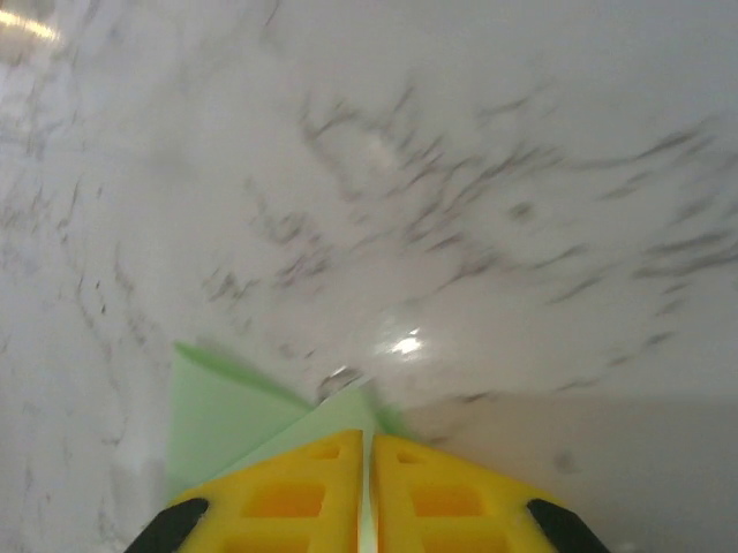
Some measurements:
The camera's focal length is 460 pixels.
What's the distance from my viewpoint to the surface at (600, 294)?
Options: 7 cm | 12 cm
7 cm

Seen from the camera, which is farther off, the surface at (174, 116) or the surface at (360, 144)?
Options: the surface at (360, 144) | the surface at (174, 116)
the surface at (174, 116)

Going by depth from the camera, is the surface at (239, 439) the nearer one relative to the surface at (119, 391)?
Options: Yes | No
Yes

Guess how far the surface at (52, 123) is from the lens.
Options: 5 cm | 38 cm | 19 cm | 10 cm
19 cm

Estimate the camera's range to the surface at (542, 133).
Options: 7 cm | 3 cm
7 cm

How far is the surface at (119, 391) away from the surface at (52, 123)?
Options: 1 cm | 3 cm | 12 cm | 6 cm
12 cm

